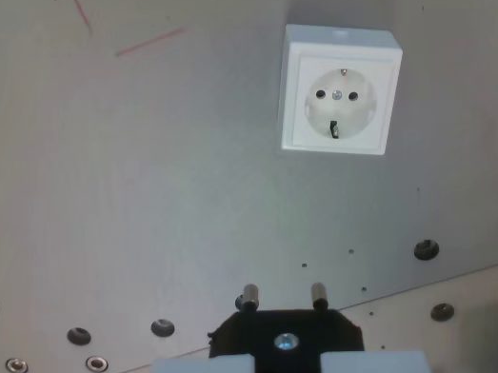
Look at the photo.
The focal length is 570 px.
From the viewpoint of the camera, is the white square socket near (340, 72) to the right or left of the grey metal plate near (134, 191)?
right
To head to the white square socket near (340, 72), should the grey metal plate near (134, 191) move down or up in the image?
up
Is the width of the white square socket near (340, 72) too great for fingers that open to 3 cm? (yes/no)
Yes
